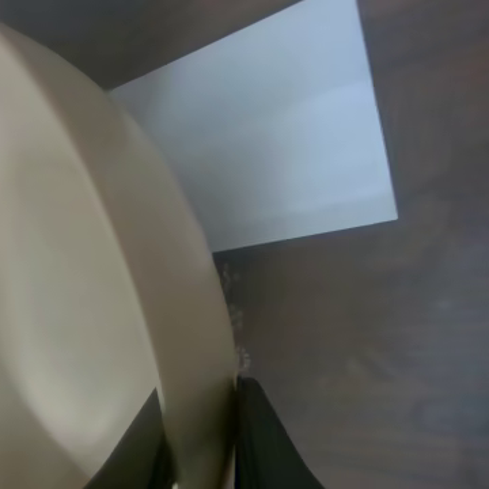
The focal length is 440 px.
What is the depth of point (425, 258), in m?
0.13
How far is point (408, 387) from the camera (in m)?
0.14
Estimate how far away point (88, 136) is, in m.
0.08
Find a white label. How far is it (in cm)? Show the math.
Pixel: (268, 150)
Edges: (231, 34), (272, 240)
Apparent span = sqrt((272 - 231)^2 + (240 - 34)^2) = 210 px
Real span ≈ 7.4 cm
Depth = focal length * real span / apparent span = 440 * 7.4 / 210 = 15.5 cm
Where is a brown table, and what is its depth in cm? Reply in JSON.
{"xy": [444, 406], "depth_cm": 13.4}
